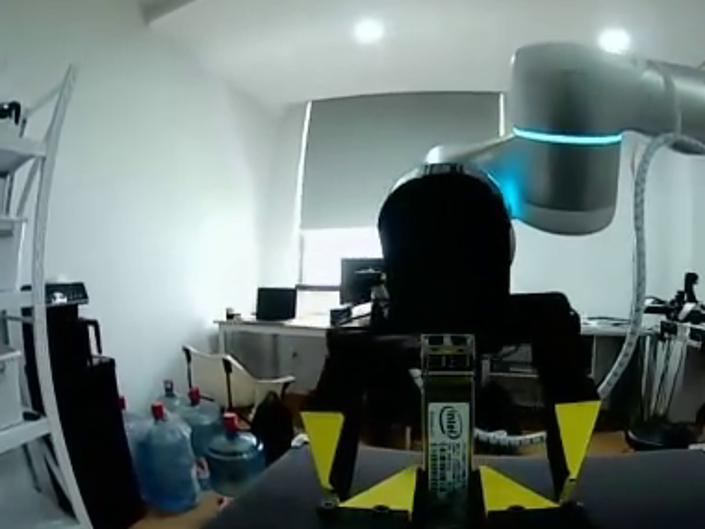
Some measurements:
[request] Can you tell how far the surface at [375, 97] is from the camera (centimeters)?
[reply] approx. 314.2 centimeters
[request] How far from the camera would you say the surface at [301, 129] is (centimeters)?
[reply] approx. 337.8 centimeters
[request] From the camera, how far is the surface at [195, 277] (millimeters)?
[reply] approx. 2557 millimeters
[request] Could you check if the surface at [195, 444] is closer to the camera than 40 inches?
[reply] no
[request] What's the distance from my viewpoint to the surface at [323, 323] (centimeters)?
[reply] approx. 257.1 centimeters
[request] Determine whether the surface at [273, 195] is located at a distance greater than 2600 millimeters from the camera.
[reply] yes
